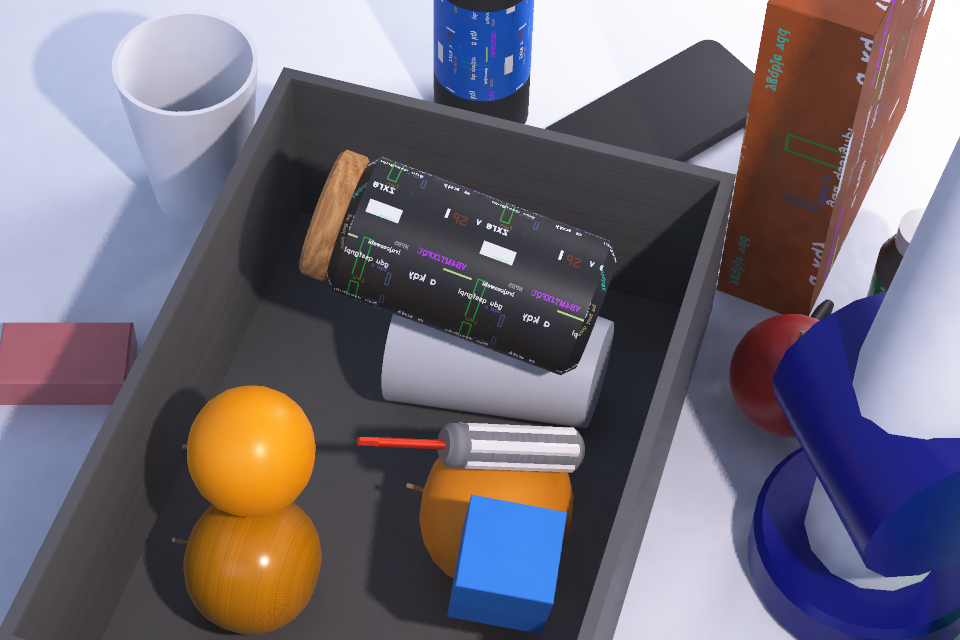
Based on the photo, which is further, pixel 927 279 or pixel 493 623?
pixel 493 623

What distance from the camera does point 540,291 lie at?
1.02 metres

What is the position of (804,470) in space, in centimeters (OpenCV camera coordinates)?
(17.3, 8.0, 109.0)

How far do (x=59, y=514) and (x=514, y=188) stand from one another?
33.4 centimetres

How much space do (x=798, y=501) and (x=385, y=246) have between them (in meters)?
0.26

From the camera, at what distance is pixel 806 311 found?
1.18 meters

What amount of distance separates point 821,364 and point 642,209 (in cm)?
19.0

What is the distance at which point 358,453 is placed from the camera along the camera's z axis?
3.709 ft

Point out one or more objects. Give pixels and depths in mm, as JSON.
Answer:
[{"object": "phone", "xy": [671, 105], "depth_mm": 1285}, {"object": "cup", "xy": [186, 80], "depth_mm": 1218}]

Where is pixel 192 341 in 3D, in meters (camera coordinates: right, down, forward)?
(-0.153, 0.011, 1.084)

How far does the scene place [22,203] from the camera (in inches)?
48.77

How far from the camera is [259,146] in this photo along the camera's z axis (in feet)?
3.65

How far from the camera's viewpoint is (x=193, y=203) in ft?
3.97

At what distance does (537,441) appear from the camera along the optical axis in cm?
101.4

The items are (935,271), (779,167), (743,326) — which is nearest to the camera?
(935,271)

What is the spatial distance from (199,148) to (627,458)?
0.984 feet

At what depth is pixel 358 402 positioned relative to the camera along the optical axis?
3.776ft

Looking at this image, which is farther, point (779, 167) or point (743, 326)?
point (743, 326)
